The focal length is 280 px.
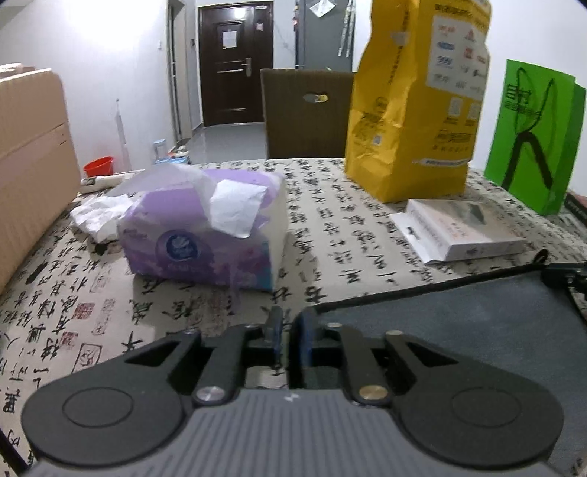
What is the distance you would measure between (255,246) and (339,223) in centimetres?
13.9

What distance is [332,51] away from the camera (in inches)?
89.42

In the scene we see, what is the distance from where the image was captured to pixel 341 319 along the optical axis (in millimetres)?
182

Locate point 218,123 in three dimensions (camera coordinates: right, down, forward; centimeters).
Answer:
(-120.2, -184.1, 407.5)

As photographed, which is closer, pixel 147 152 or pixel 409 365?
pixel 409 365

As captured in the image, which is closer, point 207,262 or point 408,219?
point 207,262

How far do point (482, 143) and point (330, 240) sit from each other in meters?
1.063

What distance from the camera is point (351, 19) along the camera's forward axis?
205.9cm

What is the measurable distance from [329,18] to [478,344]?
2935 mm

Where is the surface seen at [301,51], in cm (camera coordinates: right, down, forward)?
(7.6, -185.7, 230.3)

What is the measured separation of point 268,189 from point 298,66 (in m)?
2.847

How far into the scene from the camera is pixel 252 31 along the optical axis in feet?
10.884

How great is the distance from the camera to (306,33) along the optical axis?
2.159m

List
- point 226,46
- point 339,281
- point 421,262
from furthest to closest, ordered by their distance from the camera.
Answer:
point 226,46 > point 421,262 > point 339,281

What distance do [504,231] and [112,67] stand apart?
2750 mm

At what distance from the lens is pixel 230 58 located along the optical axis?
138.29 inches

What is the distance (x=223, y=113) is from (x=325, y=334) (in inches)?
177.94

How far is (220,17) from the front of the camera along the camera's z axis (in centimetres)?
312.1

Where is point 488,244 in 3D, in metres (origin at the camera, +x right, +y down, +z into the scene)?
(0.200, 0.005, 0.234)

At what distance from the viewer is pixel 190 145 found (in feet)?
10.797

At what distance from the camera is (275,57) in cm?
355.9

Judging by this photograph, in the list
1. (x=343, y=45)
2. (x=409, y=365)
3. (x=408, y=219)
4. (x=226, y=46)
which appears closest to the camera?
(x=409, y=365)
